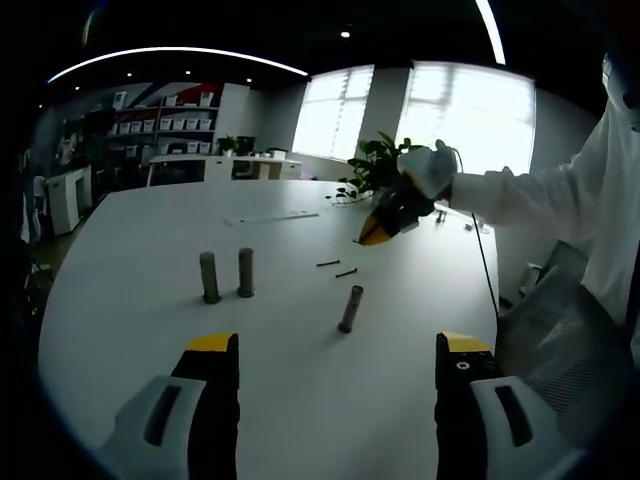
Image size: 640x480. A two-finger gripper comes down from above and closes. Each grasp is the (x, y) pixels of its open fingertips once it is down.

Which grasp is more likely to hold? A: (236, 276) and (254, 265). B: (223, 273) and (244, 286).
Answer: A

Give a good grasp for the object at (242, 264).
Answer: [[231, 271], [261, 271]]

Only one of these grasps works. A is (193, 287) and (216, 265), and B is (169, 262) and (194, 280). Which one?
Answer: A

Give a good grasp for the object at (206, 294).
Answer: [[193, 278], [224, 275]]

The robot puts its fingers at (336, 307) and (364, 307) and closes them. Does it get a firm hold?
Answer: Yes

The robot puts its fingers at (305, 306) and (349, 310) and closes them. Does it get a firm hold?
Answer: No

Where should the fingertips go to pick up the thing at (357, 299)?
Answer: [[330, 307], [371, 311]]

